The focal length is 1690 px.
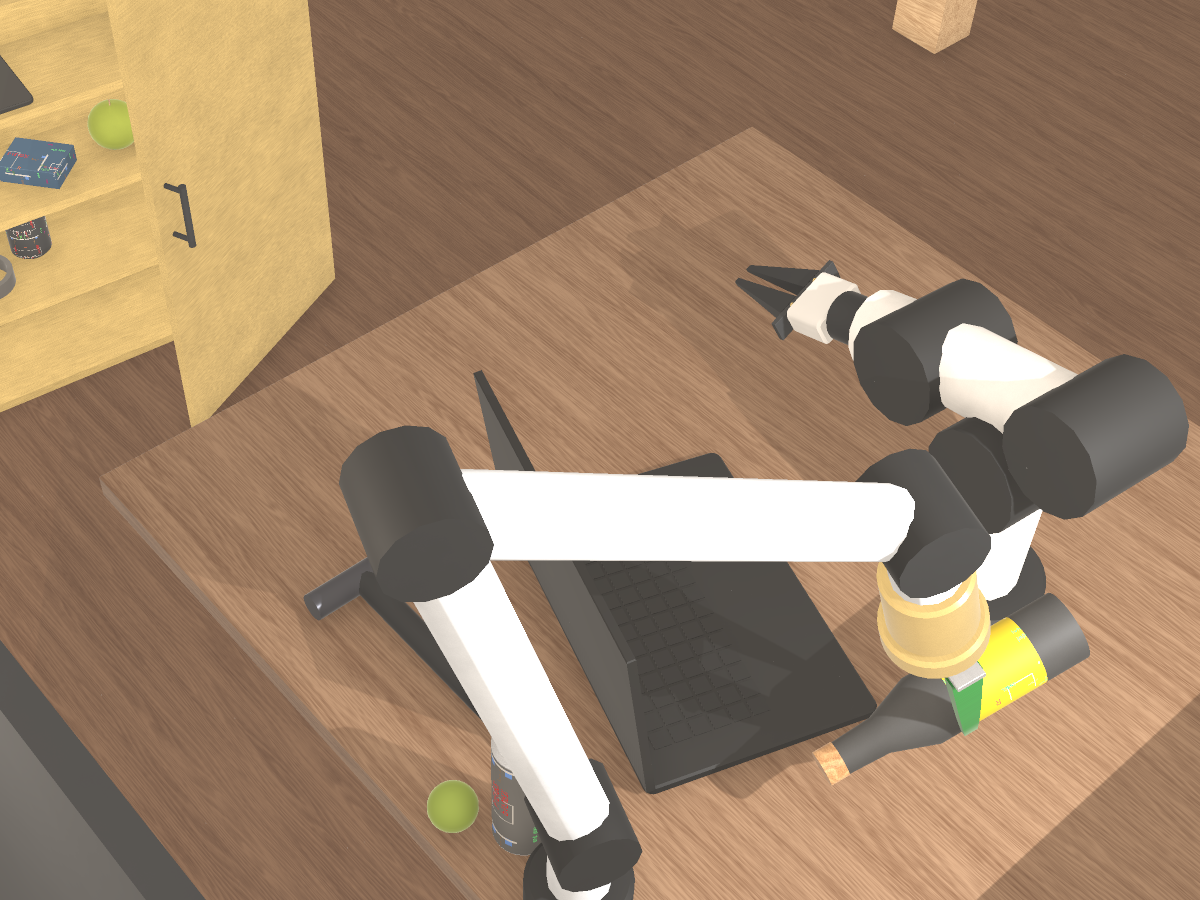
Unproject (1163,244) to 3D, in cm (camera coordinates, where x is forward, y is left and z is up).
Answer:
(312.9, -104.1, 37.9)

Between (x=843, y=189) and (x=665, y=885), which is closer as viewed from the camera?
(x=665, y=885)

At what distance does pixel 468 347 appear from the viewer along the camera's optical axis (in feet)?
5.88

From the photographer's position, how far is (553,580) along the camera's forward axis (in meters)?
1.48

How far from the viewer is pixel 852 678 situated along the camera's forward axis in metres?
1.51

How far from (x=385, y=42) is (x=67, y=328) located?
99.8cm

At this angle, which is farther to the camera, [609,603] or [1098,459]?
[609,603]

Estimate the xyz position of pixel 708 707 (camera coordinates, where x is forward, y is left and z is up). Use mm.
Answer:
(1480, -95, -225)

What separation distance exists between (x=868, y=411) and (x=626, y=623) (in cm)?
38.5

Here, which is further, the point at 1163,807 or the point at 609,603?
the point at 609,603

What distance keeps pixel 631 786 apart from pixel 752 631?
193 mm

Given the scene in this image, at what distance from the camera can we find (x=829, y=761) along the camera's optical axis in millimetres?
1338

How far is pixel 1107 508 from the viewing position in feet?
5.49

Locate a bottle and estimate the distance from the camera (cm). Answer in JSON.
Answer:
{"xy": [928, 703], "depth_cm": 133.0}

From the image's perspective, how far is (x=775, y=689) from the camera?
58.92 inches

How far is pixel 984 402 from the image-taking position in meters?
1.41

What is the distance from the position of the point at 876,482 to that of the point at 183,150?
1.56 meters

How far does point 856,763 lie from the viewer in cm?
134.1

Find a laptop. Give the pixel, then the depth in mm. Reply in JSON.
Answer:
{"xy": [694, 646], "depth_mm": 1524}
